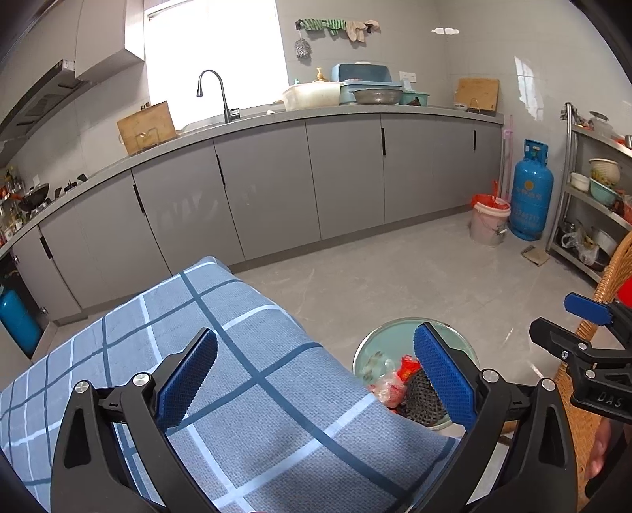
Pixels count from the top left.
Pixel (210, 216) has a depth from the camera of 42.8 in.
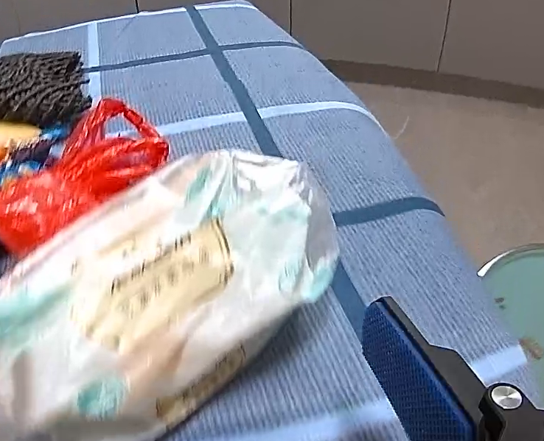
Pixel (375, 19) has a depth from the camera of 43.0 in.
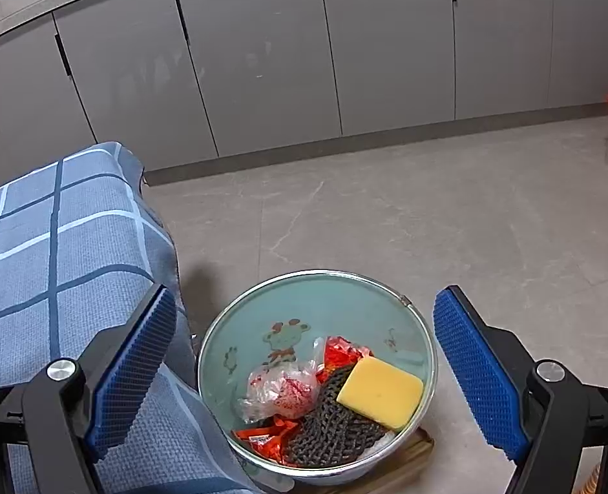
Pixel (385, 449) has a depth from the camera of 11.3 in.
